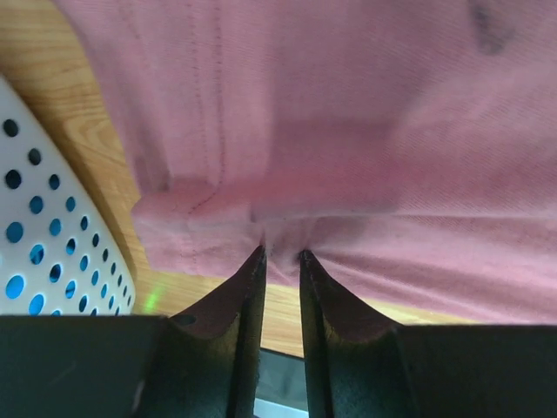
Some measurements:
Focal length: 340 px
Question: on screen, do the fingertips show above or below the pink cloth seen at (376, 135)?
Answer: Below.

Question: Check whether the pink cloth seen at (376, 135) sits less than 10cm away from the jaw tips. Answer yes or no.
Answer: Yes.

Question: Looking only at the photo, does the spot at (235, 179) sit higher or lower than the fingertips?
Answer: Higher.

